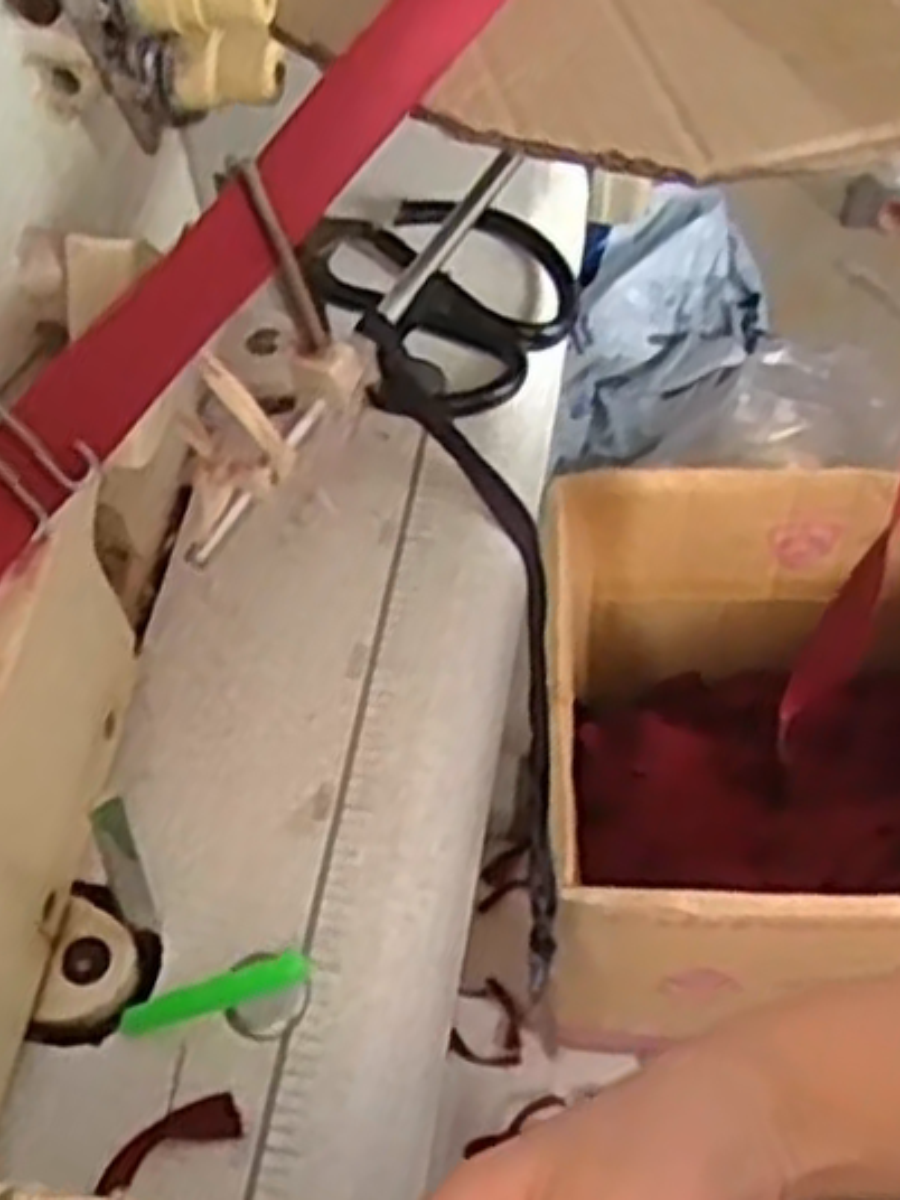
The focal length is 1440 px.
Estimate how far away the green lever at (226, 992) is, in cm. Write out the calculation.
Opposite edges: (117, 1027), (310, 962)
Actual span ~ 5.6 cm
Apparent span = sqrt((310 - 117)**2 + (1027 - 962)**2) = 204 px
Depth = focal length * actual span / apparent span = 1440 * 5.6 / 204 = 39.5 cm
